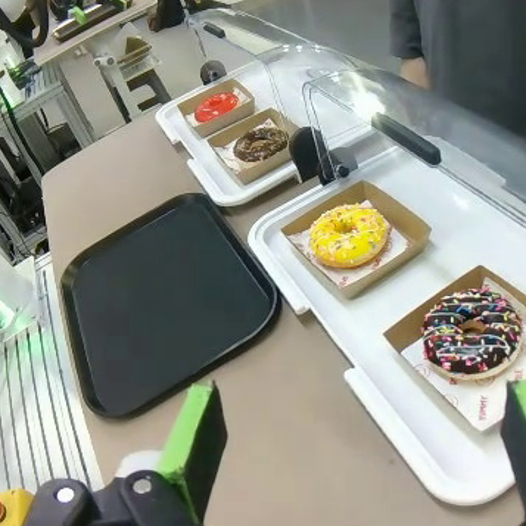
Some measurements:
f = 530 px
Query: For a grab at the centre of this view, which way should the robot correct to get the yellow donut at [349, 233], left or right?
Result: right
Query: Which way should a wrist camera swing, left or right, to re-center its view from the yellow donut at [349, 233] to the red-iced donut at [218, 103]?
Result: left
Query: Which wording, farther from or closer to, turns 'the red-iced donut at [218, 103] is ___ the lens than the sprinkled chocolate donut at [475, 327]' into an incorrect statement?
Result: closer to
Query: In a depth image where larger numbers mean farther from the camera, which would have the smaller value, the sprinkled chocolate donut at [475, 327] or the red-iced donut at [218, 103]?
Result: the sprinkled chocolate donut
